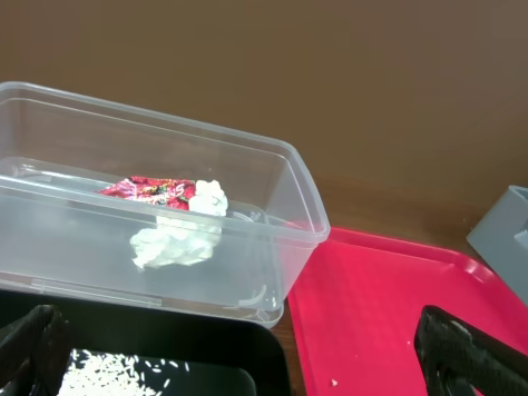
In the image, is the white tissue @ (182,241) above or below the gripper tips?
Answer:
above
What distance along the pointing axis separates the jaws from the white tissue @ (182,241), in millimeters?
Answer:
150 millimeters
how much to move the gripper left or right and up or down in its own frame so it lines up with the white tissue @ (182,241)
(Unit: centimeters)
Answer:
left: 4 centimeters, down: 7 centimeters
